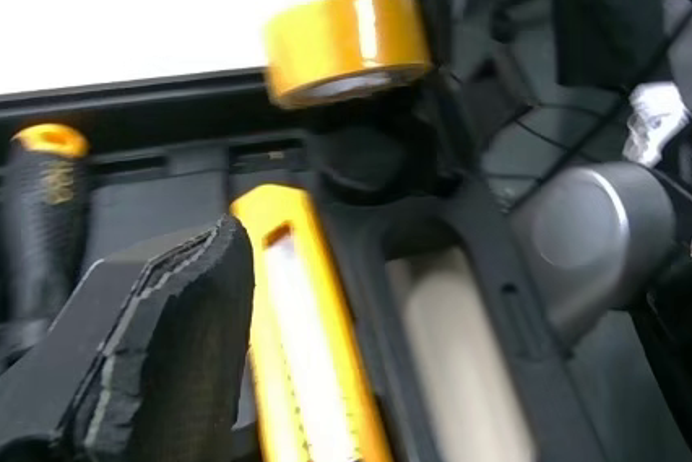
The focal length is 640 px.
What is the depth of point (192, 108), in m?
0.21
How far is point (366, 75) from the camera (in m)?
0.17
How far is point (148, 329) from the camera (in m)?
0.06
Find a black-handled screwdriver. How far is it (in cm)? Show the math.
Pixel: (44, 194)
Opposite edges: (3, 242), (85, 246)
Apparent size = √((85 − 3)² + (246 − 242)²) = 82 px
Real size ≈ 2.4 cm
Distance = focal length × real size / apparent size = 640 × 2.4 / 82 = 18.7 cm
